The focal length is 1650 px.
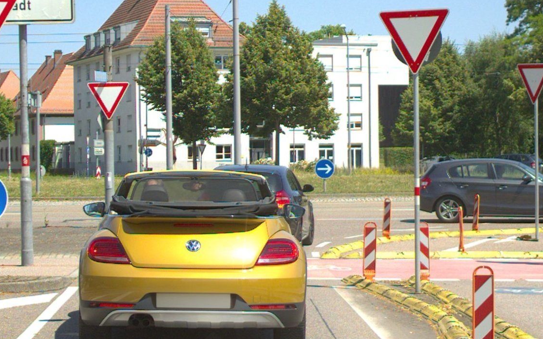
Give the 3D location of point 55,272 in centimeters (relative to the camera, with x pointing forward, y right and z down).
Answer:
(2143, -281, 132)

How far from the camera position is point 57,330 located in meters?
14.5

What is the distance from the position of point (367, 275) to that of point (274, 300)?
8.13m

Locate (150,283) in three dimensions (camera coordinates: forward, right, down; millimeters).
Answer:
(12188, -892, 840)

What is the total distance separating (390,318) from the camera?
16.1 m

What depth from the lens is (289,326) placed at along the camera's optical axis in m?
12.3

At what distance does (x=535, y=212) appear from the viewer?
36003mm

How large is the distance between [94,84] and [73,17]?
10.3m

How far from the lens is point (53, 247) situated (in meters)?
26.2

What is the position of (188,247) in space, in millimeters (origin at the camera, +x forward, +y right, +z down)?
(12423, -619, 580)

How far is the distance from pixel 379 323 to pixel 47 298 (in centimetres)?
387

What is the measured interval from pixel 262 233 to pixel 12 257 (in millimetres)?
13004

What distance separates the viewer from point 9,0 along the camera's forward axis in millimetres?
18680

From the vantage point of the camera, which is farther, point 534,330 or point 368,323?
point 368,323

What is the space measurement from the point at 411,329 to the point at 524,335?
4.27ft

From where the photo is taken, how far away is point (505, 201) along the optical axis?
3619cm

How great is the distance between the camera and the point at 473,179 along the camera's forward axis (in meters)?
36.3

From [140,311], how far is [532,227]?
69.2 feet

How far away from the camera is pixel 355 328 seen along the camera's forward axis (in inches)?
594

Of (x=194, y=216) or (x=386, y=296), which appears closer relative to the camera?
(x=194, y=216)

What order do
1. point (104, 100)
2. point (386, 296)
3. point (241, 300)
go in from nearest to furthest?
point (241, 300) → point (386, 296) → point (104, 100)

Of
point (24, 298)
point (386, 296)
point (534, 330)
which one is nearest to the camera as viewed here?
point (534, 330)
